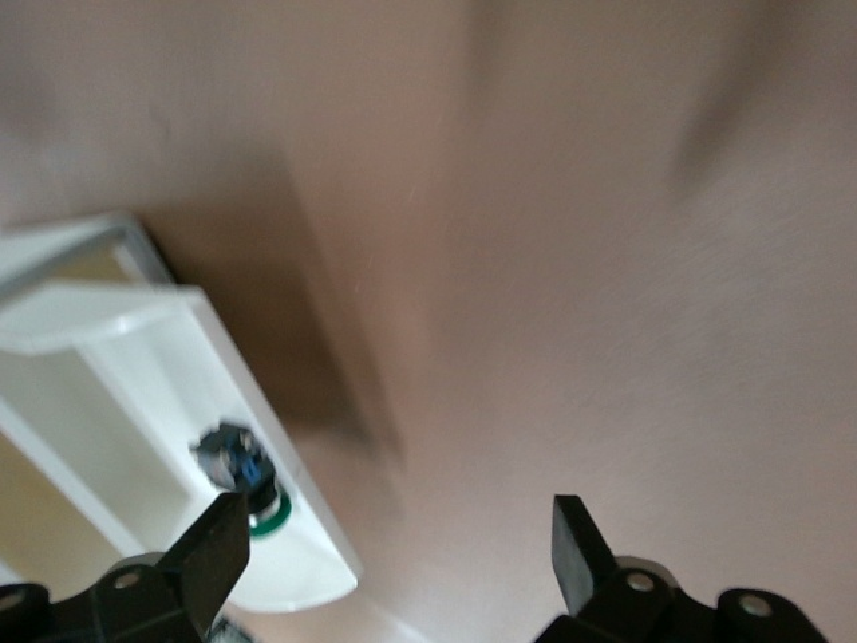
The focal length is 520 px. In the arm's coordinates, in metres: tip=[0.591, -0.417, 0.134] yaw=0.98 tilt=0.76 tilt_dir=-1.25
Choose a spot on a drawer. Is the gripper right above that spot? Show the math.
Drawer: at (133, 390)
Where the gripper would land: (550, 300)
Offset right in the image ≈ -0.331 m
Offset up in the image ≈ -0.164 m
Image right, in the arm's axes = (cos(yaw), sin(yaw)) = (cos(0.98), sin(0.98)) = (0.557, 0.830)
Image up, in the arm's axes = (-sin(yaw), cos(yaw)) = (-0.830, 0.557)
Move = offset right · image right + offset up · image up = -0.331 · (0.557, 0.830) + (-0.164) · (-0.830, 0.557) = (-0.048, -0.366) m
Target = tip + move = (0.591, -0.417) + (-0.048, -0.366) = (0.543, -0.783) m
Distance to move = √((-0.048)² + (-0.366)²) = 0.369 m
Lined up (within 0.02 m)? 0.369 ≥ 0.02, so no
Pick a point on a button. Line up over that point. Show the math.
Button: at (244, 470)
Where the gripper would land: (550, 300)
Offset right in the image ≈ -0.161 m
Offset up in the image ≈ -0.133 m
Image right, in the arm's axes = (cos(yaw), sin(yaw)) = (cos(0.98), sin(0.98)) = (0.557, 0.830)
Image up, in the arm's axes = (-sin(yaw), cos(yaw)) = (-0.830, 0.557)
Move = offset right · image right + offset up · image up = -0.161 · (0.557, 0.830) + (-0.133) · (-0.830, 0.557) = (0.021, -0.208) m
Target = tip + move = (0.591, -0.417) + (0.021, -0.208) = (0.612, -0.625) m
Distance to move = √(0.021² + (-0.208)²) = 0.209 m
Lined up before the move (within 0.02 m)? 0.209 ≥ 0.02, so no
